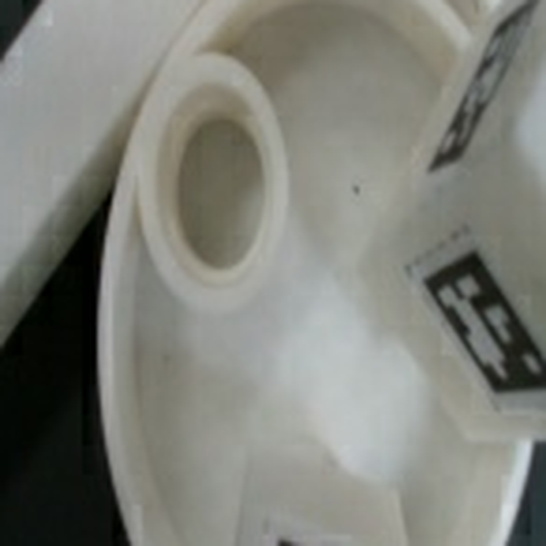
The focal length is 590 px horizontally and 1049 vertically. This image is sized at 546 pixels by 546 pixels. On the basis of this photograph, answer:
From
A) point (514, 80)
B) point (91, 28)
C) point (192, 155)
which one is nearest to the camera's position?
point (514, 80)

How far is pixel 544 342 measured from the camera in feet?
0.30

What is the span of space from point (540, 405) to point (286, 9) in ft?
0.25

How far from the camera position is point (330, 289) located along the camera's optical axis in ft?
0.51

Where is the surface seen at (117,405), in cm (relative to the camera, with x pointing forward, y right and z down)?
(14.3, -3.6, 1.8)

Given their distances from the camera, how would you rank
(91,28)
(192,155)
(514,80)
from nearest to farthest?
(514,80)
(91,28)
(192,155)

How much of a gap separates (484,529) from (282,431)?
0.05 metres

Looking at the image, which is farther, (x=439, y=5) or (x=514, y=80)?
(x=439, y=5)

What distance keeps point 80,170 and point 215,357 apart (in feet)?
0.14

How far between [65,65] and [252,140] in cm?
4.3

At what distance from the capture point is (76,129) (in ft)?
0.43

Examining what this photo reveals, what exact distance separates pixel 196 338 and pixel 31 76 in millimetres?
51

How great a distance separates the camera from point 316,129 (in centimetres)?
15.3

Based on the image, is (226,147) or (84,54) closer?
(84,54)

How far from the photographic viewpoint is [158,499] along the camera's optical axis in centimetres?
15.0

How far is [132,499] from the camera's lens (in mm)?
139

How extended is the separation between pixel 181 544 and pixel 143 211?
4.9 centimetres

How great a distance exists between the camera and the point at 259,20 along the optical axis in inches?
5.61

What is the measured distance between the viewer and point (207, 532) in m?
0.15

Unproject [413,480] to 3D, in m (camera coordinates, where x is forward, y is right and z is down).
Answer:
(0.154, 0.037, 0.031)

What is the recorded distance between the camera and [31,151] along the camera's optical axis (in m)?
0.13

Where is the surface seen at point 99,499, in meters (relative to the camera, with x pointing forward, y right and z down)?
(0.166, -0.047, 0.035)

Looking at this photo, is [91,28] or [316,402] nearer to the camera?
[91,28]
